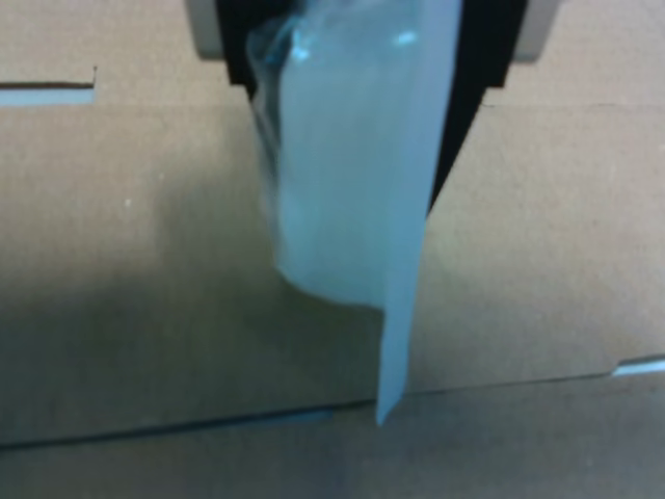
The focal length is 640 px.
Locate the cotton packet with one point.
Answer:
(342, 188)

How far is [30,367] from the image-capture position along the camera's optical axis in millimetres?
102

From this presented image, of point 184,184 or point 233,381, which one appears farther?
point 184,184

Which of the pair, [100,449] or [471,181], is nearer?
[100,449]

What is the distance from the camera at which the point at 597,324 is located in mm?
125

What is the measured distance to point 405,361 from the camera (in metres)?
0.113

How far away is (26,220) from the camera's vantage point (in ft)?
0.393

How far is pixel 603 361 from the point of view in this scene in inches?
4.71

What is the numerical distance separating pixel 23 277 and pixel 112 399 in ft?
0.095

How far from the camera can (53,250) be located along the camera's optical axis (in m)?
0.117

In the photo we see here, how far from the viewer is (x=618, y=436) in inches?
4.34

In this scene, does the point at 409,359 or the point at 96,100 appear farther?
the point at 96,100

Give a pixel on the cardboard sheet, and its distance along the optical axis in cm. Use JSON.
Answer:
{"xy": [124, 228], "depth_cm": 12.2}

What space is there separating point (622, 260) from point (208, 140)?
0.093 m

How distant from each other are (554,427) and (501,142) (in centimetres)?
7.3

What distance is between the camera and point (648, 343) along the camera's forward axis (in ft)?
0.406

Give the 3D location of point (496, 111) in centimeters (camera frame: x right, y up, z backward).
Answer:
(4.1, 3.5, -16.4)

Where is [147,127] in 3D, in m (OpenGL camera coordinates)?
(-0.041, 0.026, -0.141)
